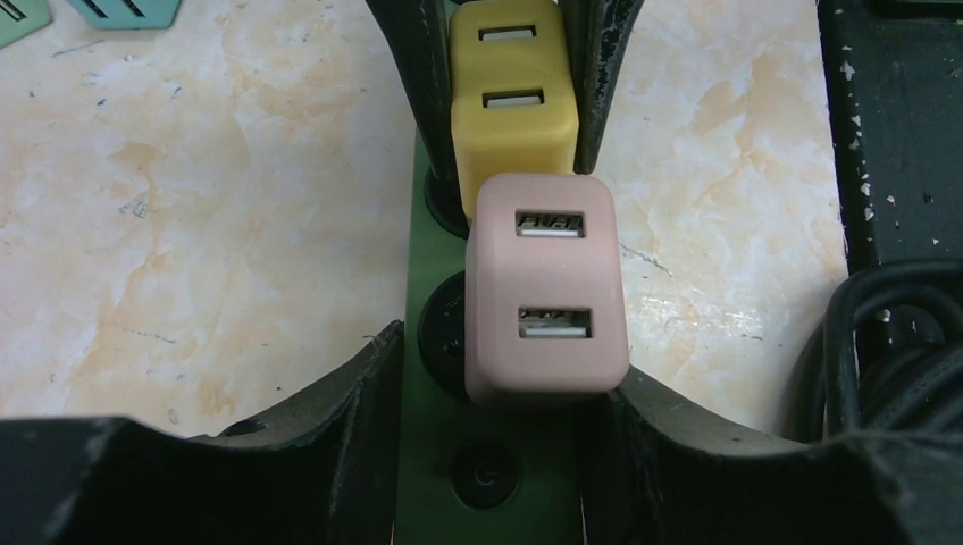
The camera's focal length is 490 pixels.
Question: Along the line the hand is pointing, how far ahead of the fingertips does the yellow plug at (512, 101) lie?
Answer: about 0.4 inches

Question: pointing line of jaws within 1 inch of the yellow plug at (512, 101)
Answer: no

Question: L/R offset to the green power strip at (536, 517) from the tips?
Answer: 0.4 inches right

Question: Tell me the distance from the viewpoint to the green power strip at (536, 517).
Answer: about 4.5 inches

